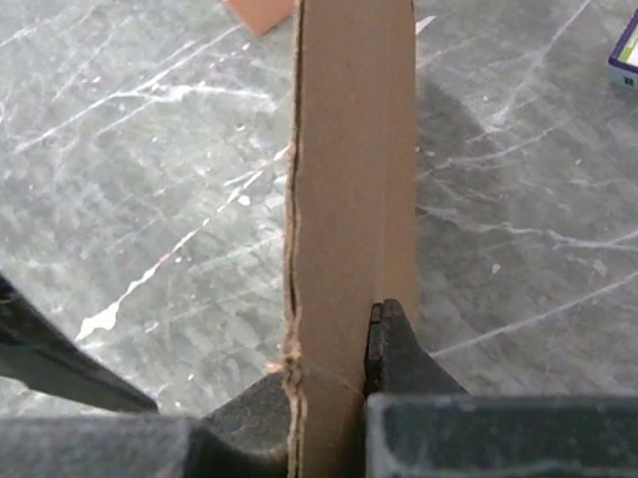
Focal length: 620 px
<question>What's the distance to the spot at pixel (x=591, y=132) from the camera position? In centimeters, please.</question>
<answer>33.2 centimeters, roughly.</answer>
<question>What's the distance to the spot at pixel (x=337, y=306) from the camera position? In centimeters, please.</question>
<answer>10.8 centimeters, roughly.</answer>
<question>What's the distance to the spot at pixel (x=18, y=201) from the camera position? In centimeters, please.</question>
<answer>52.8 centimeters, roughly.</answer>
